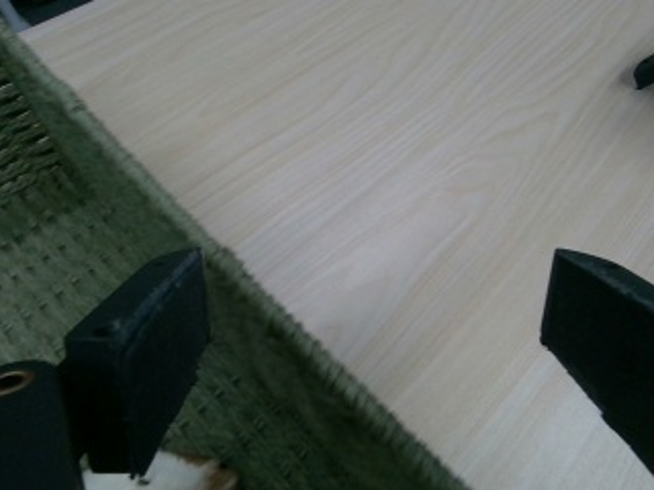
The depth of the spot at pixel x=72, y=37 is thirty-seven centimetres.
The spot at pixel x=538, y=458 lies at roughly twenty-two centimetres from the camera.
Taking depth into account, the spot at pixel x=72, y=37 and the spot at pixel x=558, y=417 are forty-four centimetres apart.
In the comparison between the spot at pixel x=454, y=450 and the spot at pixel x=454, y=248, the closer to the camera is the spot at pixel x=454, y=450.
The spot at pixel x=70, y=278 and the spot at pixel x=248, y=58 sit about twenty-two centimetres from each other.
